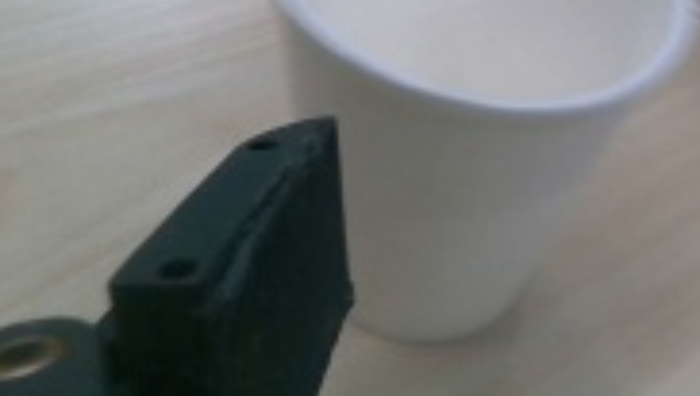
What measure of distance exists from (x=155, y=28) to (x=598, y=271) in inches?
5.69

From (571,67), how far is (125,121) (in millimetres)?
121

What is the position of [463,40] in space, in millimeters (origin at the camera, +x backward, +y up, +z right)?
(-184, 35, 25)

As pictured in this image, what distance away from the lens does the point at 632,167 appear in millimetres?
235

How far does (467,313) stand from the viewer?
191 millimetres

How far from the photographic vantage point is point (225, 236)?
0.254 ft

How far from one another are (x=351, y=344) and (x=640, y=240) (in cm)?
8.2

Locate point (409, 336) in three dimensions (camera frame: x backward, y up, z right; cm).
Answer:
(-19.6, -3.2, 1.4)

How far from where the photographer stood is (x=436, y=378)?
0.637ft

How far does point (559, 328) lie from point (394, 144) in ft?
0.268

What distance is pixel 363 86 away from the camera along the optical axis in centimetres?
13.9

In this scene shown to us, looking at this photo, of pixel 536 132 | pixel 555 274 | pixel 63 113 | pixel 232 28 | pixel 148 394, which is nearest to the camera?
pixel 148 394

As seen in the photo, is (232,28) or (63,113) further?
(232,28)

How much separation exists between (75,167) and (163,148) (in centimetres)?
2.1

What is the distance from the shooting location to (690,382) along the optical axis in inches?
7.63

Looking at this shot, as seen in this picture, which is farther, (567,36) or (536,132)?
(567,36)

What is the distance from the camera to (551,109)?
0.437ft

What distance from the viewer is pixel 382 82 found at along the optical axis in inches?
5.34

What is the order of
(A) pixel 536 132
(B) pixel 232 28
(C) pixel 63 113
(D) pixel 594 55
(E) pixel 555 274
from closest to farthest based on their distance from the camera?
1. (A) pixel 536 132
2. (D) pixel 594 55
3. (E) pixel 555 274
4. (C) pixel 63 113
5. (B) pixel 232 28

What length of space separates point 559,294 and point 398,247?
59mm

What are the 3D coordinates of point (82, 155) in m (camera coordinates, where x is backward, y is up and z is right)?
(-0.227, 0.011, -0.065)

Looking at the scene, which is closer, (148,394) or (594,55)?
(148,394)

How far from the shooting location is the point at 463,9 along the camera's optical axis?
7.18 inches
